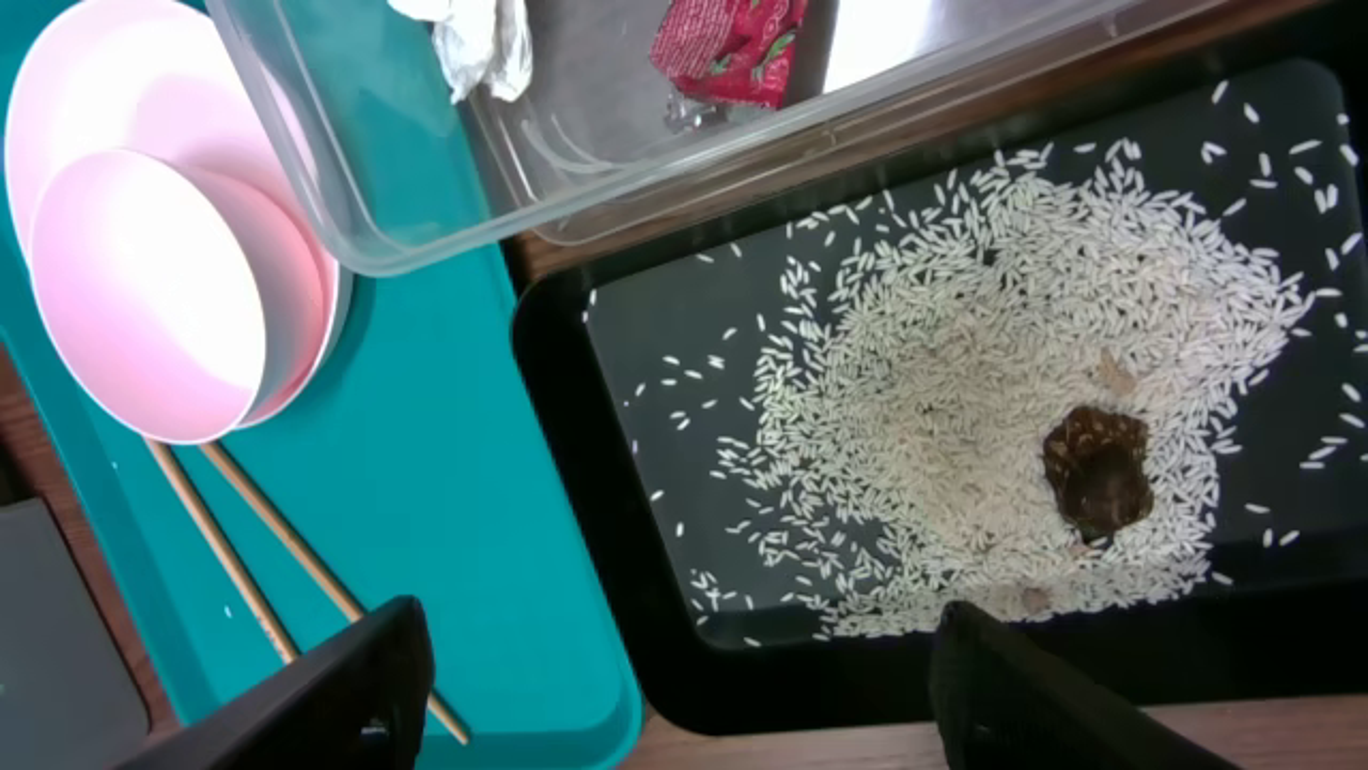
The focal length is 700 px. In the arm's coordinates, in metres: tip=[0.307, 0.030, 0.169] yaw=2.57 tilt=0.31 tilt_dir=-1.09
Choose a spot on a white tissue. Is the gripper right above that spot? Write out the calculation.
White tissue: pixel (482, 39)
Going straight down, the gripper lands at: (806, 353)
Gap right in the picture ~ -0.110 m
Gap up in the picture ~ 0.106 m
Picture right, in the arm's axes = (cos(yaw), sin(yaw)) = (cos(2.57), sin(2.57)) = (-0.841, 0.541)
Picture up, in the arm's axes = (-sin(yaw), cos(yaw)) = (-0.541, -0.841)
Move = gap right * picture right + gap up * picture up = -0.110 * (-0.841, 0.541) + 0.106 * (-0.541, -0.841) = (0.035, -0.149) m
Goal = tip + move = (0.307, 0.030) + (0.035, -0.149) = (0.342, -0.119) m
Distance to move = sqrt(0.035**2 + (-0.149)**2) = 0.153 m
Lined up (within 0.02 m)? 0.153 >= 0.02, so no
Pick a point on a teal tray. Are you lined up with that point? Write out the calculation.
Teal tray: pixel (400, 467)
Going straight down, the gripper lands at: (806, 353)
Gap right in the picture ~ -0.186 m
Gap up in the picture ~ -0.070 m
Picture right, in the arm's axes = (cos(yaw), sin(yaw)) = (cos(2.57), sin(2.57)) = (-0.841, 0.541)
Picture up, in the arm's axes = (-sin(yaw), cos(yaw)) = (-0.541, -0.841)
Move = gap right * picture right + gap up * picture up = -0.186 * (-0.841, 0.541) + (-0.070) * (-0.541, -0.841) = (0.194, -0.042) m
Goal = tip + move = (0.307, 0.030) + (0.194, -0.042) = (0.501, -0.012) m
Distance to move = sqrt(0.194**2 + (-0.042)**2) = 0.198 m
Lined up (within 0.02 m)? 0.198 >= 0.02, so no
